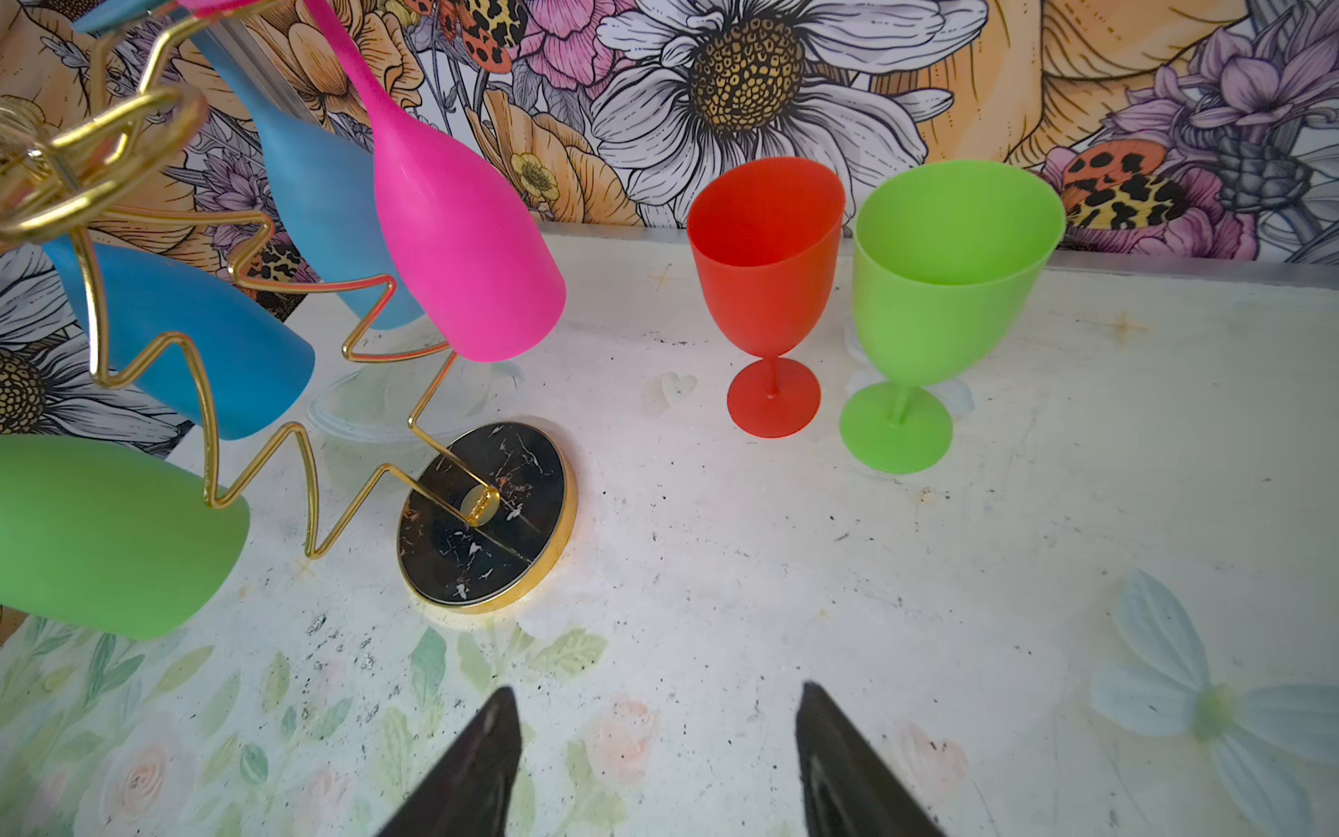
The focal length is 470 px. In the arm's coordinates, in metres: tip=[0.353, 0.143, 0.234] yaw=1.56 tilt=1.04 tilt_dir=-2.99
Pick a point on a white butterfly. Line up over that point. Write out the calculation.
White butterfly: at (1160, 699)
Spot straight below the gripper: (749, 739)
Offset right in the picture ≈ 0.214 m
Offset up in the picture ≈ 0.014 m
Picture right, in the arm's axes = (cos(yaw), sin(yaw)) = (cos(1.56), sin(1.56)) = (0.011, 1.000)
Picture up, in the arm's axes = (-sin(yaw), cos(yaw)) = (-1.000, 0.011)
Move = offset right * picture right + offset up * picture up = 0.214 * (0.011, 1.000) + 0.014 * (-1.000, 0.011) = (-0.012, 0.214) m
New position = tip + move = (0.353, 0.143) + (-0.012, 0.214) = (0.341, 0.357) m
Distance to move = sqrt((-0.012)^2 + 0.214^2) = 0.214 m
Already lined up (within 0.02 m)? 0.214 >= 0.02, so no
